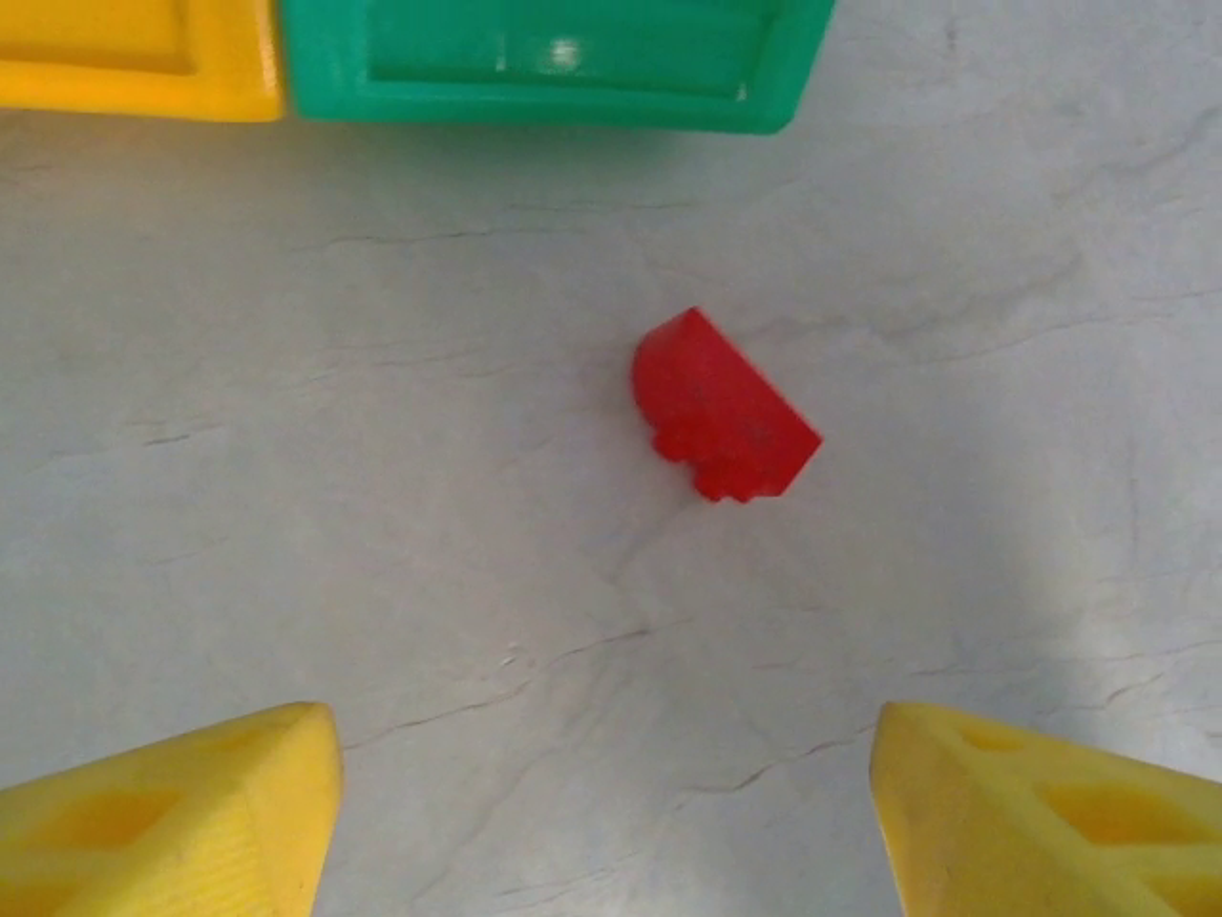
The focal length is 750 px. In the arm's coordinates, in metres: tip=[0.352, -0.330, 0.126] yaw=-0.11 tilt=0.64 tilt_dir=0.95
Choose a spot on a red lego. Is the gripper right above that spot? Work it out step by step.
Red lego: at (715, 411)
Going straight down, the gripper lands at: (464, 638)
Gap right in the picture ≈ 0.052 m
Gap up in the picture ≈ 0.055 m
Picture right, in the arm's axes = (cos(yaw), sin(yaw)) = (cos(-0.11), sin(-0.11)) = (0.994, -0.110)
Picture up, in the arm's axes = (-sin(yaw), cos(yaw)) = (0.110, 0.994)
Move = gap right × picture right + gap up × picture up = 0.052 × (0.994, -0.110) + 0.055 × (0.110, 0.994) = (0.058, 0.049) m
Target = tip + move = (0.352, -0.330) + (0.058, 0.049) = (0.410, -0.281) m
Distance to move = √(0.058² + 0.049²) = 0.076 m
Lined up (within 0.02 m)? 0.076 ≥ 0.02, so no
